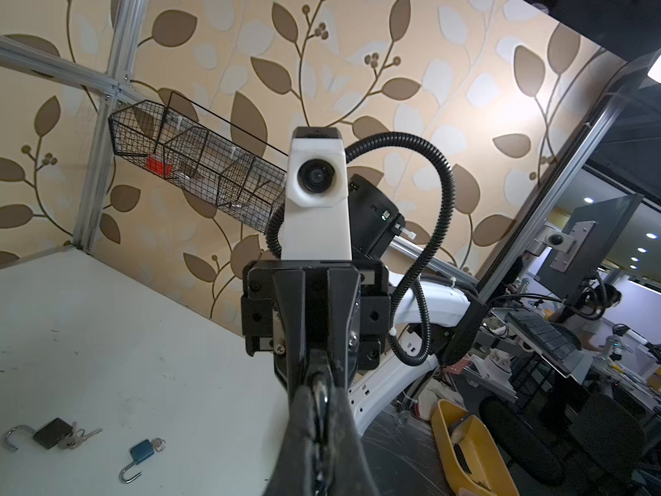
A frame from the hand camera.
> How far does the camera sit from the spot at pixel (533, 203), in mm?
648 mm
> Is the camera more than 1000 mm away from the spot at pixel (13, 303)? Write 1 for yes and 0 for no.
0
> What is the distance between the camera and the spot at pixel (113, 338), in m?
0.564 m
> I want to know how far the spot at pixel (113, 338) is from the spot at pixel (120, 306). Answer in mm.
99 mm
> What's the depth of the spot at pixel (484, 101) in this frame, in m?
0.618 m
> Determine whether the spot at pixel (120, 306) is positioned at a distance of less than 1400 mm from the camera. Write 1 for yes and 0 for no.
1
